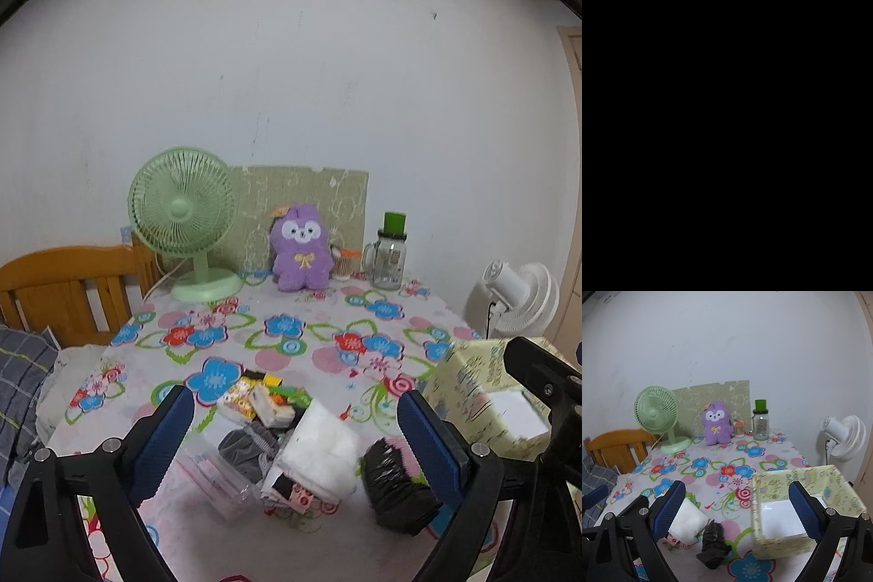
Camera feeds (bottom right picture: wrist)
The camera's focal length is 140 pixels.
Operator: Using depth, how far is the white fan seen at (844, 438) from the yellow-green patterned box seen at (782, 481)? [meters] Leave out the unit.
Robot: 0.595
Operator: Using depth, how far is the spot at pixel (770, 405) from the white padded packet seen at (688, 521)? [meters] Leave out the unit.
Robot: 0.668
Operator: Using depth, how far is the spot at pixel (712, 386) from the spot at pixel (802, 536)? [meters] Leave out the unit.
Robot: 0.711
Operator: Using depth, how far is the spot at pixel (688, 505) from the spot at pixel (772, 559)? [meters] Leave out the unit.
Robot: 0.208
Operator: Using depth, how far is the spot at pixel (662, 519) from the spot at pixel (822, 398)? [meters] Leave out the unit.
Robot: 0.913
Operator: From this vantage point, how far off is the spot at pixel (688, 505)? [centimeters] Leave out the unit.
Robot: 27.0
